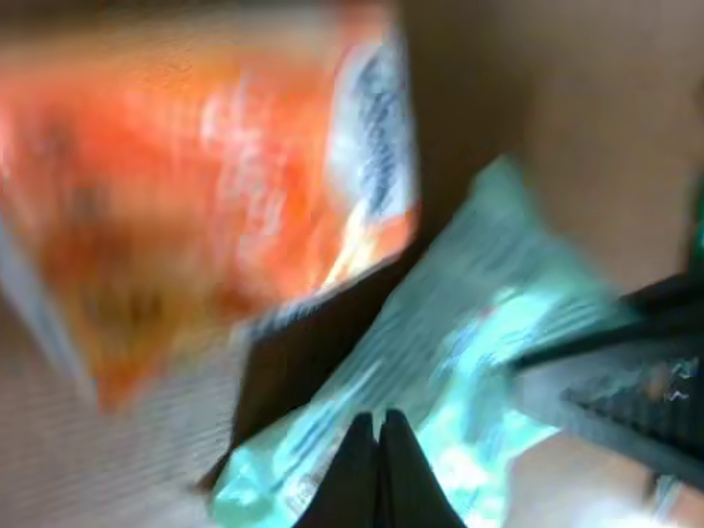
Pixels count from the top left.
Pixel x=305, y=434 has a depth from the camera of 121 millimeters.
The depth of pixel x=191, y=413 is 109 millimeters.
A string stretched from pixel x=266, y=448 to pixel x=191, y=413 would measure 21 millimeters.
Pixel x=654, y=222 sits 279 millimeters from the camera.
